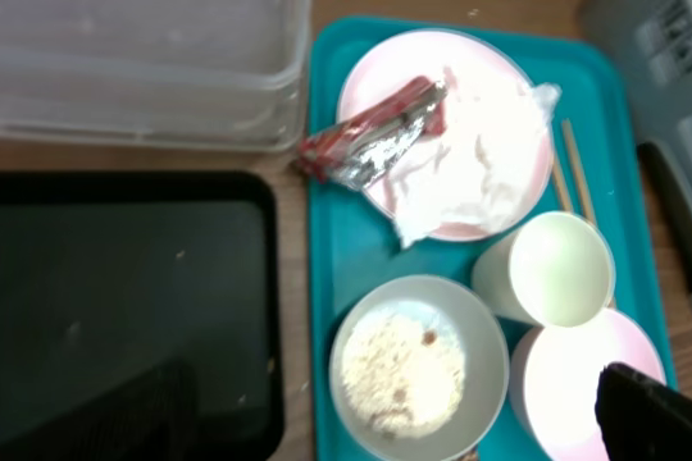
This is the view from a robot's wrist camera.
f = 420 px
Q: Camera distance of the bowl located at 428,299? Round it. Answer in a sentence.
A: The distance between the lens and the bowl located at 428,299 is 0.31 m.
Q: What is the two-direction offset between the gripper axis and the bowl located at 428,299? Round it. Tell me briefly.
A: Go 0.02 m to the right and 0.11 m down.
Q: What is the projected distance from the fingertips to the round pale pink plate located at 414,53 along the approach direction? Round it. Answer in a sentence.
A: The fingertips would come level with the round pale pink plate located at 414,53 after a forward move of 0.32 m.
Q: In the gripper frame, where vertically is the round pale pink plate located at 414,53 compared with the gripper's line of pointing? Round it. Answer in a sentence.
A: In the tool frame, the up-or-down offset from the tool line to the round pale pink plate located at 414,53 is 0.05 m up.
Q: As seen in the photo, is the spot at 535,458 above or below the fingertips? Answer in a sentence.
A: The spot at 535,458 appears below the fingertips in the photo.
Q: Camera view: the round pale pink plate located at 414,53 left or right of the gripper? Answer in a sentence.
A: Relative to the gripper, the round pale pink plate located at 414,53 is on the right.
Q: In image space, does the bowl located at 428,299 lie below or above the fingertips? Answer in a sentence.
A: In the shot, the bowl located at 428,299 is above the fingertips.
